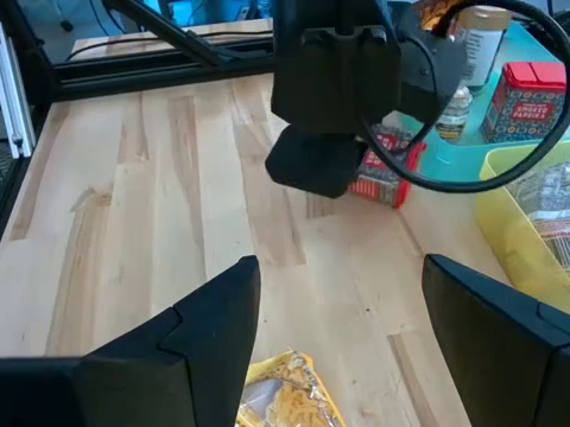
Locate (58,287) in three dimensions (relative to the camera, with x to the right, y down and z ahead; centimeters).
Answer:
(-19.2, 6.3, 34.2)

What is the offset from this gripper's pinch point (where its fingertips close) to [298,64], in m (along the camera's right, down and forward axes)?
(-0.013, -0.081, 0.055)

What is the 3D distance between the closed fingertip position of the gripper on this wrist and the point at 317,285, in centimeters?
22.2

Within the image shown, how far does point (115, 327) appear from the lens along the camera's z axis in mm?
314

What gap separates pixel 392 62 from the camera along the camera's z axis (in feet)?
0.536

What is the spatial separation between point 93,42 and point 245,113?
337 millimetres

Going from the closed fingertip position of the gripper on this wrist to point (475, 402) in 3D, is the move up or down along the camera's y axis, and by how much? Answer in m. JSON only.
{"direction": "down", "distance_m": 0.026}

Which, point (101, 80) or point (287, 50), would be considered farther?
point (101, 80)

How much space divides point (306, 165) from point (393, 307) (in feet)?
0.451

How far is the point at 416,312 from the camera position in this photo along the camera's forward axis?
0.302 metres

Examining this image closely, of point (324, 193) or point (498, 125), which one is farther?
point (498, 125)

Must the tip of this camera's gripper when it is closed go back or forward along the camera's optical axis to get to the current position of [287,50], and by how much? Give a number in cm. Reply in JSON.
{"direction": "forward", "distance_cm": 5.3}

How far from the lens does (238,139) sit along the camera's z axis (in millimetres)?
462

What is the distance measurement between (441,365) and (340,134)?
183mm

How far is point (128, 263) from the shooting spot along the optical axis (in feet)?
1.162

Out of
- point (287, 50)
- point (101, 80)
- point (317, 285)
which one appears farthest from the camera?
point (101, 80)

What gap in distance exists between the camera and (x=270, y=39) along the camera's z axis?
1.940 ft

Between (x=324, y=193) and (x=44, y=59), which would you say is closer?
(x=324, y=193)

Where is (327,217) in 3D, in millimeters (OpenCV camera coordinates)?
(42, 4, 374)

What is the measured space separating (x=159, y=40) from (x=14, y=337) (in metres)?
0.478

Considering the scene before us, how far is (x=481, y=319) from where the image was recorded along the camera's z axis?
0.081 m

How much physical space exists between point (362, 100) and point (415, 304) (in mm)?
193

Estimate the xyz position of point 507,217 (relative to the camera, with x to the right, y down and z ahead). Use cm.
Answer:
(18.1, 0.3, 30.0)

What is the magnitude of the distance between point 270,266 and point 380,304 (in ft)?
0.327

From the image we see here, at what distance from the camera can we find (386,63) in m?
0.164

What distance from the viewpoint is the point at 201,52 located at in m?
0.532

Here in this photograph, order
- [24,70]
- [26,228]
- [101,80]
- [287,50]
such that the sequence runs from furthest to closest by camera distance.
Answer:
1. [101,80]
2. [24,70]
3. [26,228]
4. [287,50]
